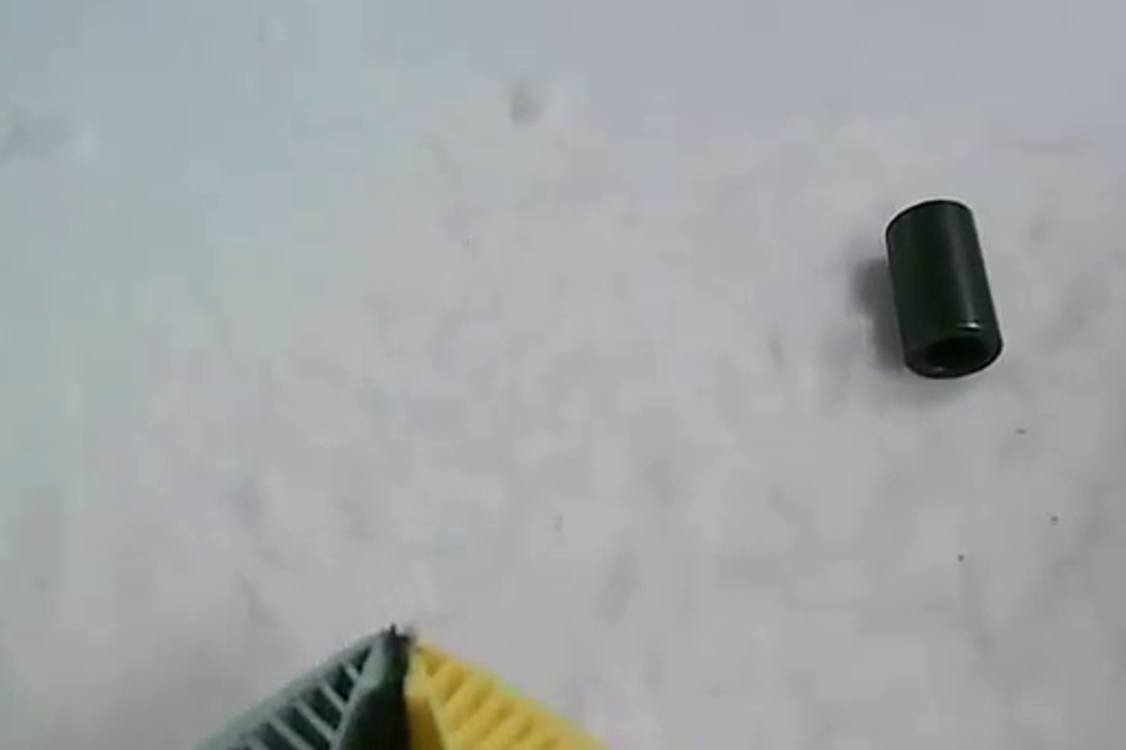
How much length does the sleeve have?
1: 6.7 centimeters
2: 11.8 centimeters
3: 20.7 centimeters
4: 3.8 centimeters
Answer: 4
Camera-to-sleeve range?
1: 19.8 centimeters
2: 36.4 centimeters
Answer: 1
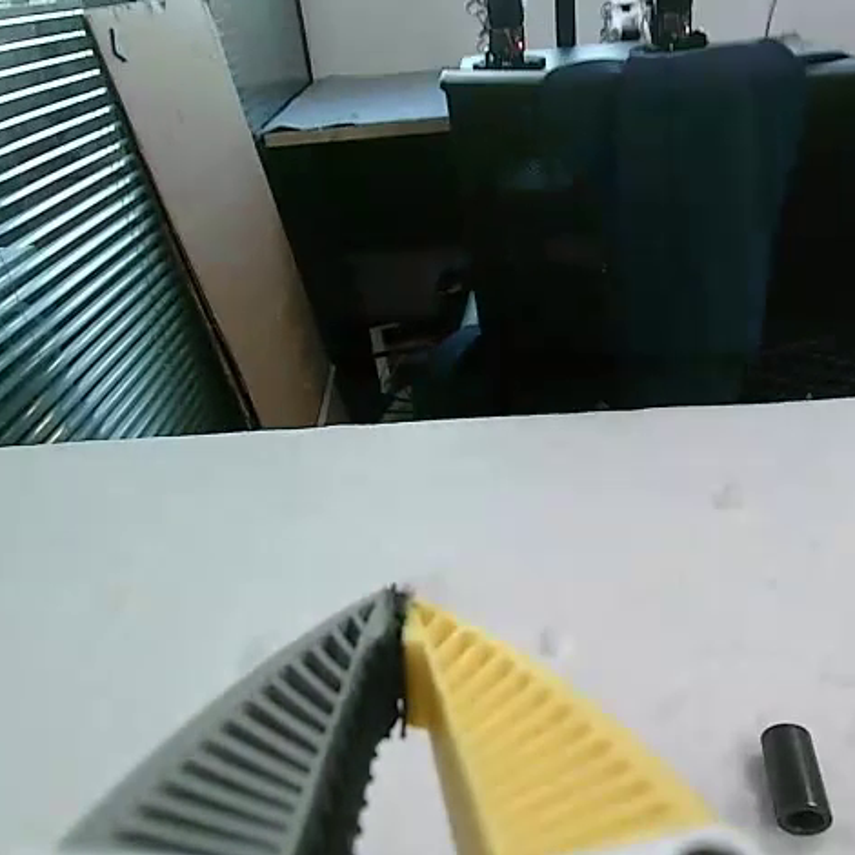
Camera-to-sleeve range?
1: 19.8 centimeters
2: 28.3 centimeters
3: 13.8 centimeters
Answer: 2
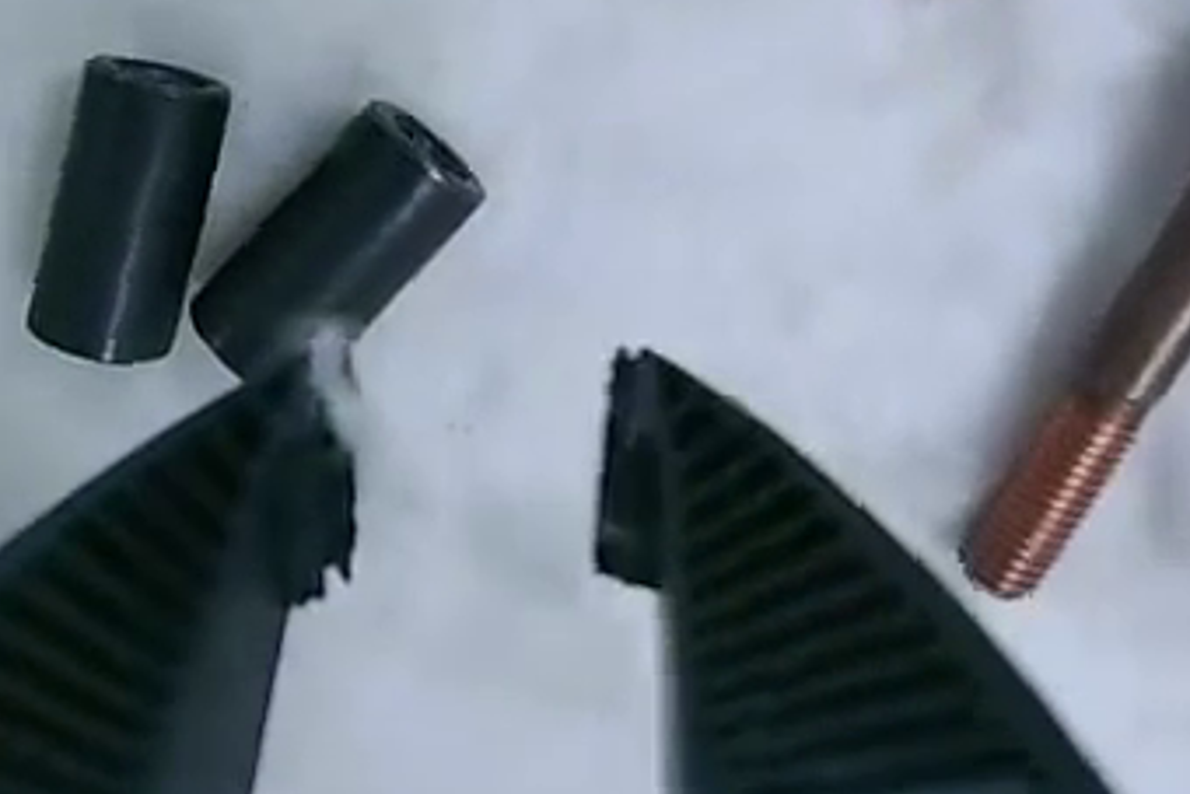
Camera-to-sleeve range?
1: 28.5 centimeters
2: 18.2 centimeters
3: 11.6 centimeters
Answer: 2
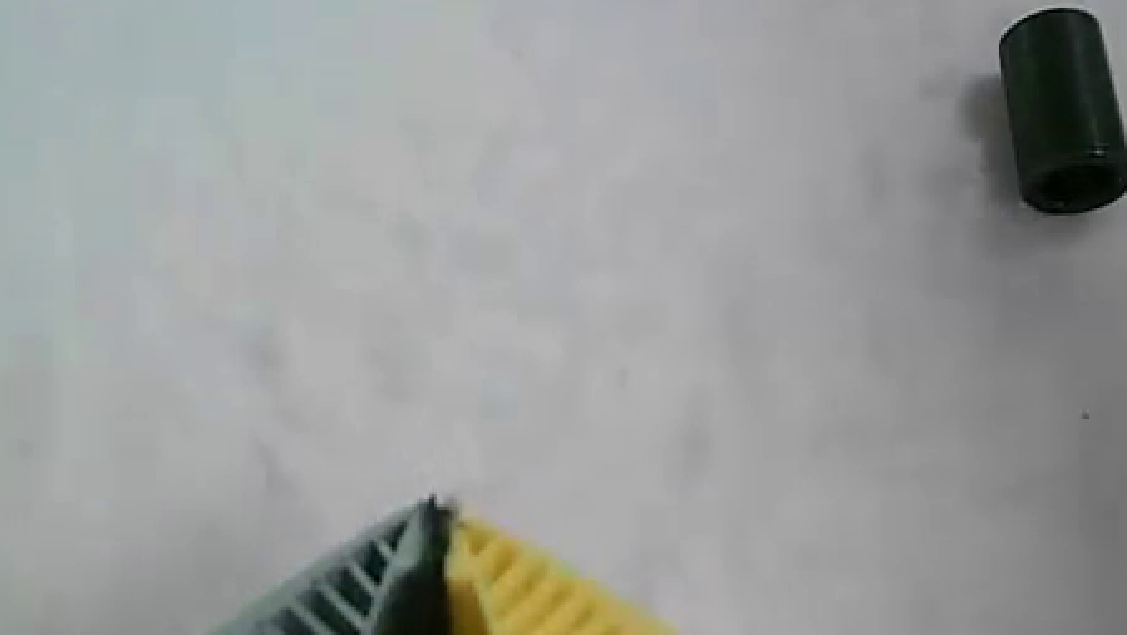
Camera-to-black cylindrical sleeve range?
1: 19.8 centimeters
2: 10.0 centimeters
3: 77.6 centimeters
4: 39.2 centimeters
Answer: 1
